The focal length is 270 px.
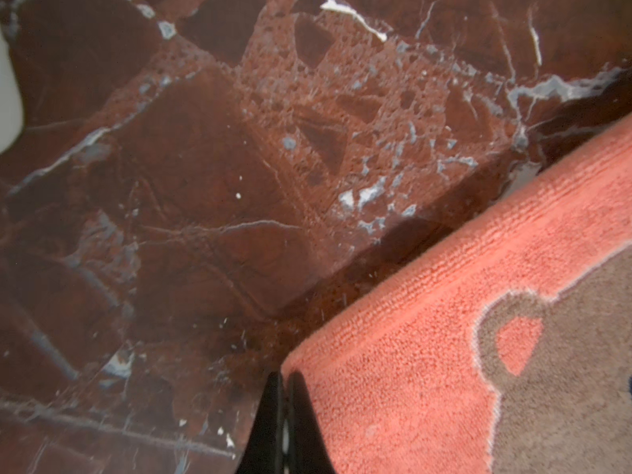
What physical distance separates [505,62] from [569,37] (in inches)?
1.07

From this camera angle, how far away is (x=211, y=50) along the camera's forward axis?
9.6 centimetres

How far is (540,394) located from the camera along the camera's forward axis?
0.12m

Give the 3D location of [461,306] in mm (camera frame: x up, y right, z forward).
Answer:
(-25, 56, 113)

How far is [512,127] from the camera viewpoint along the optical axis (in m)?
0.12

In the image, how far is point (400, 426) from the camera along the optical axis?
0.376ft

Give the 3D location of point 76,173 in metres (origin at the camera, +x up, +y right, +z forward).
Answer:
(0.022, -0.090, 0.092)

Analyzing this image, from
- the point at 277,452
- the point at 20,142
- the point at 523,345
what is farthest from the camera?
the point at 523,345

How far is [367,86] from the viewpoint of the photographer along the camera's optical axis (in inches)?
4.17

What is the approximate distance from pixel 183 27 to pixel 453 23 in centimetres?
10.3

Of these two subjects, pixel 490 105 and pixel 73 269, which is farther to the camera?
pixel 490 105

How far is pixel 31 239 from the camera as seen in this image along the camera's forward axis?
0.09 meters

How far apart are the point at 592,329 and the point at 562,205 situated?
0.175 ft

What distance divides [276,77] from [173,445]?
5.60 inches

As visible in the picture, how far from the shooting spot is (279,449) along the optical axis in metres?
0.07

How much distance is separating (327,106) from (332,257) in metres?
0.06

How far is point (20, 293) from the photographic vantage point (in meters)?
0.09

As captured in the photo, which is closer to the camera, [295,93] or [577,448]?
[295,93]

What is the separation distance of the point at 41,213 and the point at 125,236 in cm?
3.2

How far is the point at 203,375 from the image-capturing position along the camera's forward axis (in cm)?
10.4

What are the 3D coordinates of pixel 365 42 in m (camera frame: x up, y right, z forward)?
(0.069, 0.018, 0.105)

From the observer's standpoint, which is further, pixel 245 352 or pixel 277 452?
pixel 245 352

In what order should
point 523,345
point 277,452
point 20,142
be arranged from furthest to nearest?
1. point 523,345
2. point 20,142
3. point 277,452
